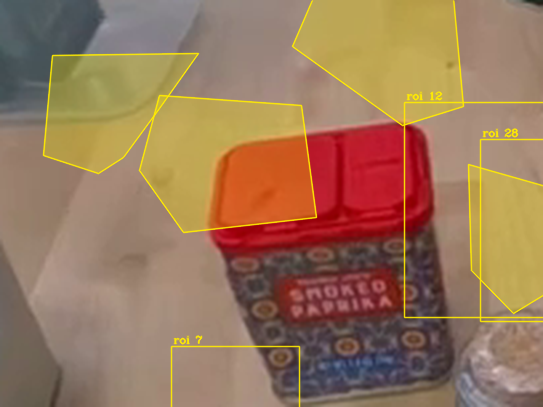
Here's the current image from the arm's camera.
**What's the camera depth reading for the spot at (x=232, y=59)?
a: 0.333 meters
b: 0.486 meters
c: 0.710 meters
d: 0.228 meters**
b: 0.486 meters

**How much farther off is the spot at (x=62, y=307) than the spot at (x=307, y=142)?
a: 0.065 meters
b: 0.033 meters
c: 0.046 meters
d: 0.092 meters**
d: 0.092 meters

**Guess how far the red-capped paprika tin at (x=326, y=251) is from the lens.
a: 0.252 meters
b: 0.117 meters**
a: 0.252 meters

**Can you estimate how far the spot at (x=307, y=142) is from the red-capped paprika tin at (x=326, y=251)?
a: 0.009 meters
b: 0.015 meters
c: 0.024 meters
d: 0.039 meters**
d: 0.039 meters

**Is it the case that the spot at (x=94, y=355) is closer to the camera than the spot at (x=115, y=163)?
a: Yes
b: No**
a: Yes

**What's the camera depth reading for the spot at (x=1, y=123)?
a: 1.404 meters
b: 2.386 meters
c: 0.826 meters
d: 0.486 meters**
d: 0.486 meters

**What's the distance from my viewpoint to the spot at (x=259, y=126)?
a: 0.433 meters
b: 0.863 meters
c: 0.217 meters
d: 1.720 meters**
a: 0.433 meters

